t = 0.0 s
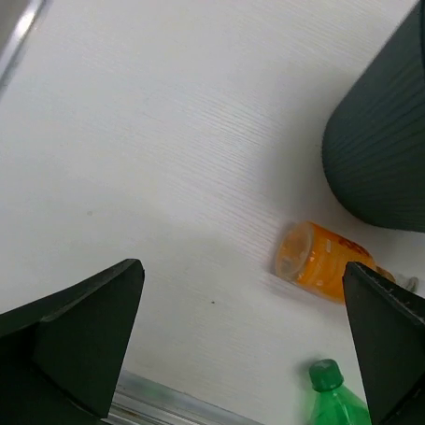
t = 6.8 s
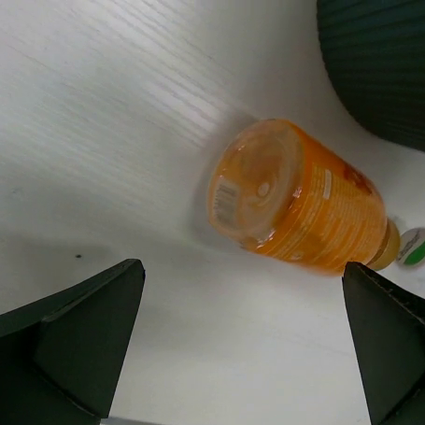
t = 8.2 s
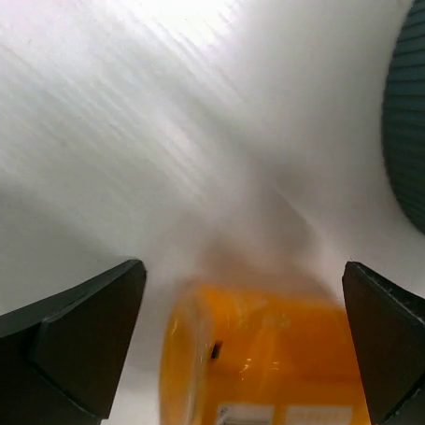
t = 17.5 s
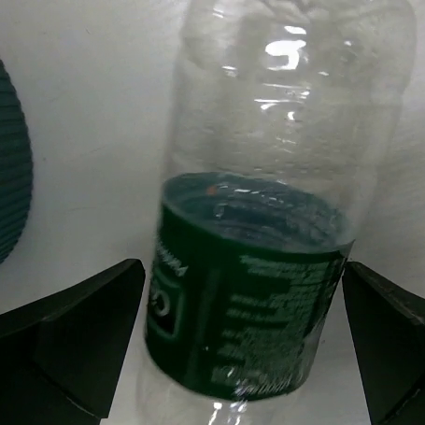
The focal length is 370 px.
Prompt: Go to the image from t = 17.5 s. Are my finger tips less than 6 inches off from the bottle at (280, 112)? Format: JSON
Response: {"value": true}

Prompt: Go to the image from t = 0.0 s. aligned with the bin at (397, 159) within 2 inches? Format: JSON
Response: {"value": false}

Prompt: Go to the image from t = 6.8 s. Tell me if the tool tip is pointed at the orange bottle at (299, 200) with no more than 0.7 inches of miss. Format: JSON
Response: {"value": false}

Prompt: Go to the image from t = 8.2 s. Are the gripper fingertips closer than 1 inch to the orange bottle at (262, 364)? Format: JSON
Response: {"value": false}

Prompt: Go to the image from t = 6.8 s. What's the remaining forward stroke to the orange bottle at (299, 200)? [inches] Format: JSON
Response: {"value_in": 0.7}

